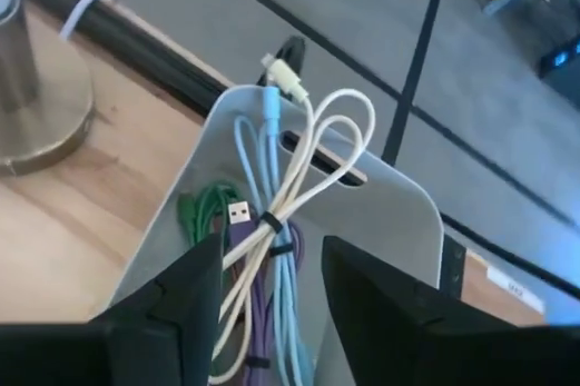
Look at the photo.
Relative to my fingers, the white bin at pixel (x=372, y=209) is on my right.
Measured from the fingertips, the USB plug at pixel (x=239, y=214) is 9.9 centimetres away.
To be level with the white bin at pixel (x=372, y=209), the gripper must still advance 10.3 centimetres.
